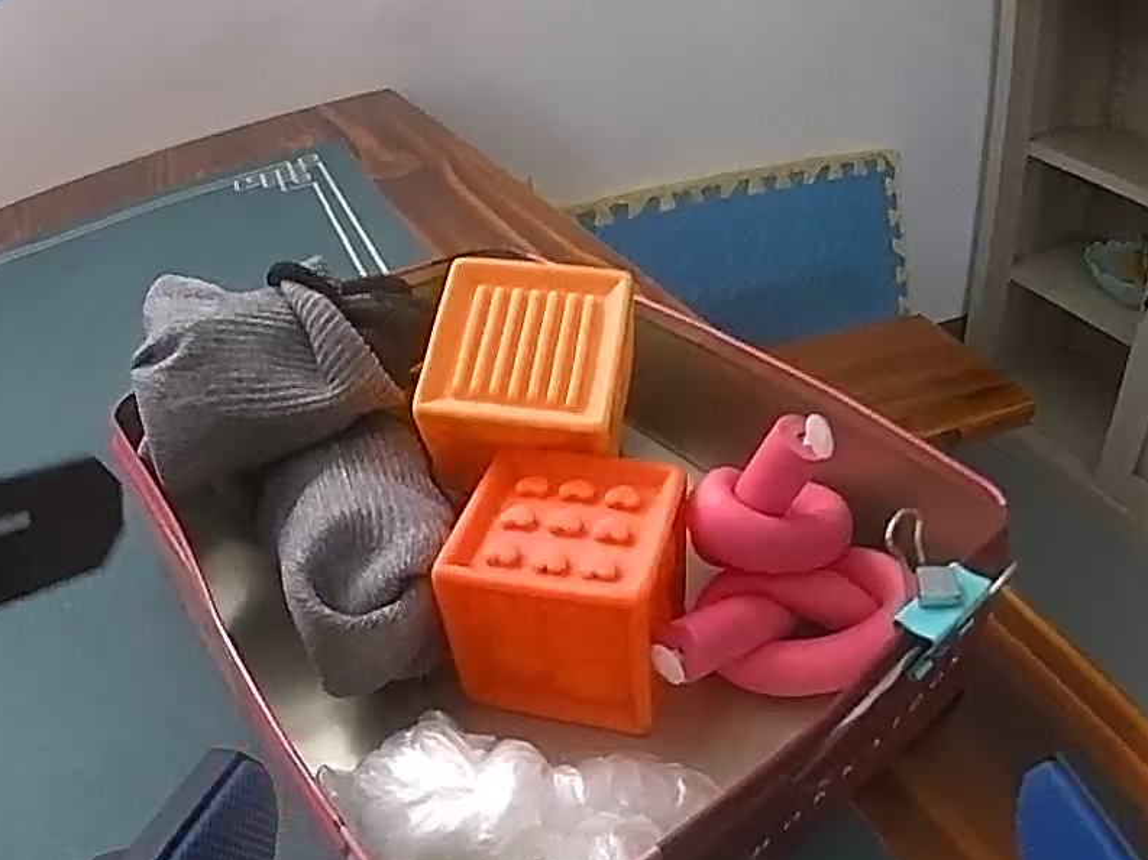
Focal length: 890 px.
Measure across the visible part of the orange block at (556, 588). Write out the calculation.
Actual size: about 7.0 cm
Endpoints: (534, 713), (582, 453)
Size in the image = sqrt((582 - 534)^2 + (713 - 453)^2) = 264 px
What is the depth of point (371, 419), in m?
0.259
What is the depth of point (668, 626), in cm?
21.0
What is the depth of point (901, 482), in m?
0.240
